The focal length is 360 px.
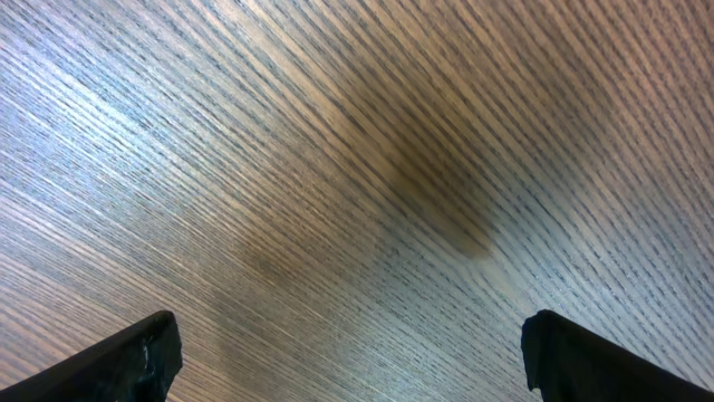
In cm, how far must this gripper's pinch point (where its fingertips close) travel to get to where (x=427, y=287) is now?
3.2

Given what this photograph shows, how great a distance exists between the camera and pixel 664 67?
0.087 meters

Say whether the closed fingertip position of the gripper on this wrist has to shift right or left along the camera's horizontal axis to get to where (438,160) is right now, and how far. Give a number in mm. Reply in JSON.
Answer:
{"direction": "right", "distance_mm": 23}

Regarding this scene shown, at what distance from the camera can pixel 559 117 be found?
93 millimetres

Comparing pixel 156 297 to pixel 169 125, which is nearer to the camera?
pixel 169 125

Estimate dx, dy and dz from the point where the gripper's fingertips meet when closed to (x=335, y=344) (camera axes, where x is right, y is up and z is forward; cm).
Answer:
(-0.7, -1.7, 3.3)

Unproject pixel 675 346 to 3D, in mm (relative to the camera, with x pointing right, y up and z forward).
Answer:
(109, -50, 123)

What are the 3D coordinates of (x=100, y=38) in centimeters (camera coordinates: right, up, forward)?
(-6.4, 4.0, 8.8)

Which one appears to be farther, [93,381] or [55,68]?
[55,68]

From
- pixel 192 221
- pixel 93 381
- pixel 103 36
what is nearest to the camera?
pixel 93 381

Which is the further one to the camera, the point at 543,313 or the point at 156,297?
the point at 156,297

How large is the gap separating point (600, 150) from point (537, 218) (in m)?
0.024

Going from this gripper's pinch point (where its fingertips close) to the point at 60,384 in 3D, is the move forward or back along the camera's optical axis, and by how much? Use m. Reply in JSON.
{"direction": "back", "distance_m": 0.036}

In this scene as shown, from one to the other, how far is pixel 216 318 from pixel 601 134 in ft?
0.430

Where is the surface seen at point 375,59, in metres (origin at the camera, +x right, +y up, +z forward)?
(0.004, 0.035, 0.088)

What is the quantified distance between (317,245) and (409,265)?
1.16 inches

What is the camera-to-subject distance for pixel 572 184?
0.328ft

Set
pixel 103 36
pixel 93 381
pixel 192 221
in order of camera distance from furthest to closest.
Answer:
pixel 192 221 → pixel 103 36 → pixel 93 381

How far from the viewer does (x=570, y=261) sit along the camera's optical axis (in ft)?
0.362

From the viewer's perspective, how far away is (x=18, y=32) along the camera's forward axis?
0.089 m

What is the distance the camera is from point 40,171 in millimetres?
104

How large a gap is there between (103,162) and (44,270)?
50 mm

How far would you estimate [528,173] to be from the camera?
100mm

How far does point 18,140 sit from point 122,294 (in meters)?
0.055

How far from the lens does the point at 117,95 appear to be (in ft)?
0.308

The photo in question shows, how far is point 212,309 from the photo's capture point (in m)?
0.124
